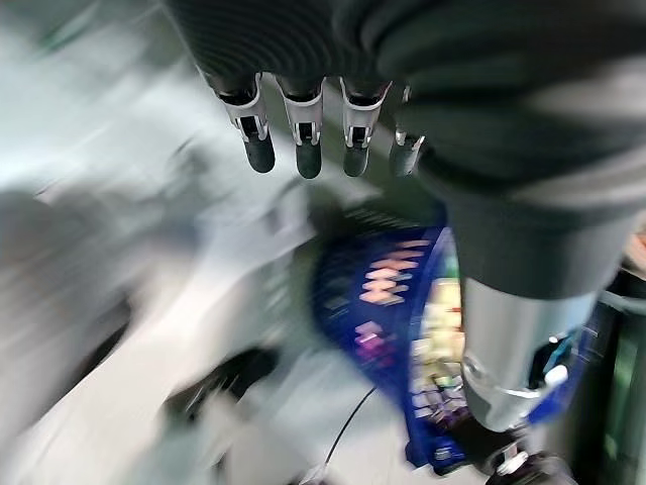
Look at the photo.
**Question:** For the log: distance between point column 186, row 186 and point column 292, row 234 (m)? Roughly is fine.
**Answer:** about 0.21 metres

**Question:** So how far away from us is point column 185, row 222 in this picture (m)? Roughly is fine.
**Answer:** about 0.54 metres

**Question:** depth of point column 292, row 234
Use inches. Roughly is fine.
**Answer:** about 26 inches

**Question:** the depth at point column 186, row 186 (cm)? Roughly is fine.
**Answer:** about 54 centimetres

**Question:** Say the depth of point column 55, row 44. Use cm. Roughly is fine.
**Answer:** about 42 centimetres

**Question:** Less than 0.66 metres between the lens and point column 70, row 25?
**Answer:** yes

